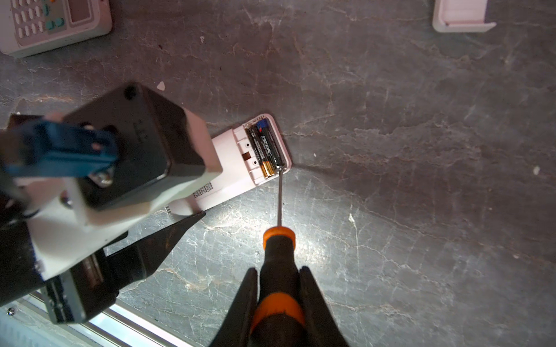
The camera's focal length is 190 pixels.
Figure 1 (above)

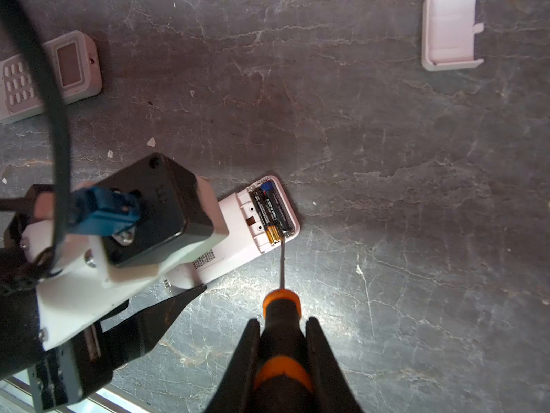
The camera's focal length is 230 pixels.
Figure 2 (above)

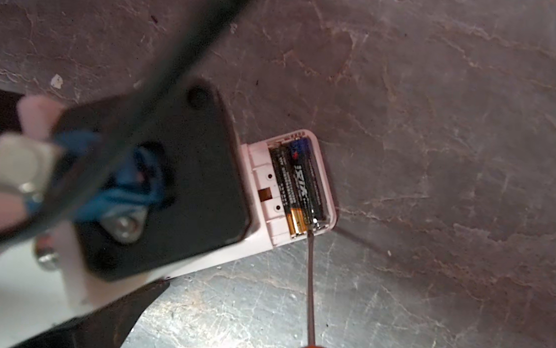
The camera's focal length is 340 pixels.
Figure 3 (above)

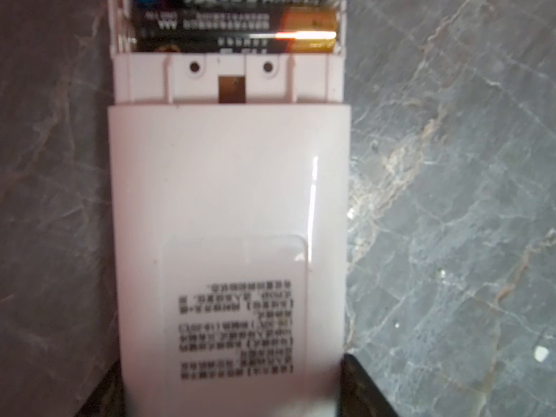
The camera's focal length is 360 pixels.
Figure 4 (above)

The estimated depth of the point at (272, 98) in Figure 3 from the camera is 196 mm.
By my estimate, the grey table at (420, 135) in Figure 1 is 161 mm from the camera.
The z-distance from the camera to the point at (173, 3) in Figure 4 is 70 mm.
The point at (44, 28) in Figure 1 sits 196 mm from the camera.
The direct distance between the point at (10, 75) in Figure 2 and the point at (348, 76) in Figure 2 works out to 336 mm.
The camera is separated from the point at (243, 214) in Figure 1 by 193 mm.
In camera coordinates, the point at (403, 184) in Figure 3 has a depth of 184 mm.
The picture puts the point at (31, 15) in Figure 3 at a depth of 215 mm.
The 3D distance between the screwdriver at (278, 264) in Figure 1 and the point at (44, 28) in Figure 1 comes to 309 mm.
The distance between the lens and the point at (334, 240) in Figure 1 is 180 mm.
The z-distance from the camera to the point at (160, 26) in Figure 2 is 219 mm.
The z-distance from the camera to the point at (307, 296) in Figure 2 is 200 mm.
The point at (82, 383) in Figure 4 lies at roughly 93 mm from the camera.
